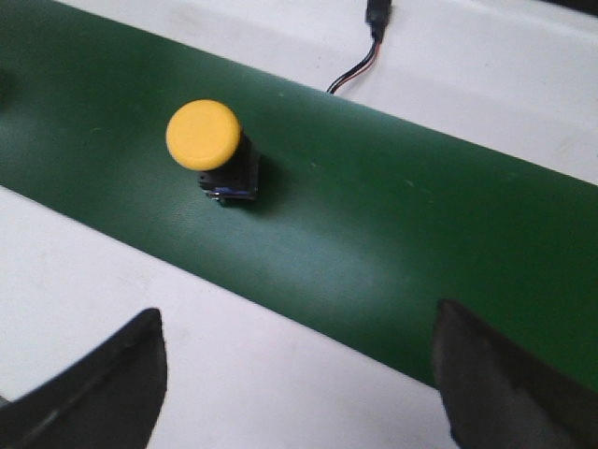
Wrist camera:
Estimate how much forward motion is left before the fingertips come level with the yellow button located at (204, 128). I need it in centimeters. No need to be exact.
12

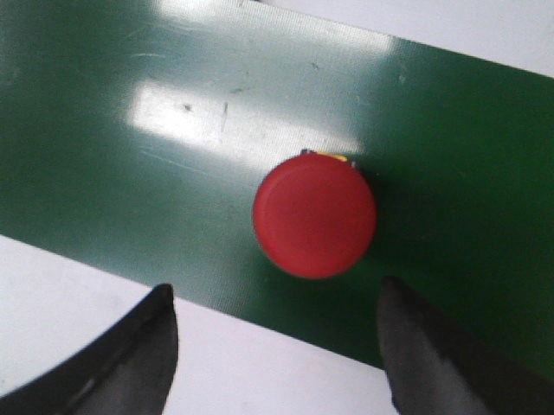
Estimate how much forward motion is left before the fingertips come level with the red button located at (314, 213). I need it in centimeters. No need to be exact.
3

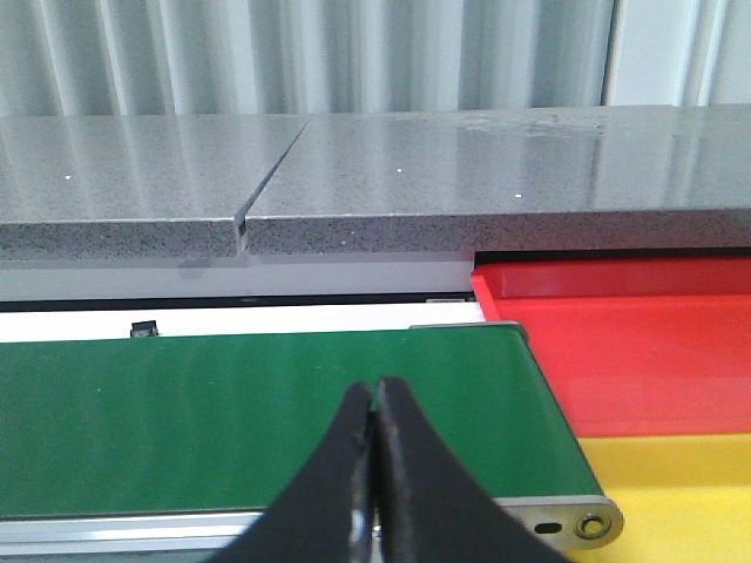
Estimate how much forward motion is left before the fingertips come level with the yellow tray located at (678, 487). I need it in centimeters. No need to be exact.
18

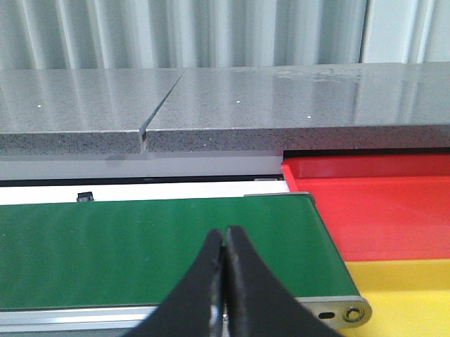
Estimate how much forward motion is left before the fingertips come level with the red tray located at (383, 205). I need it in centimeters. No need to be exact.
34

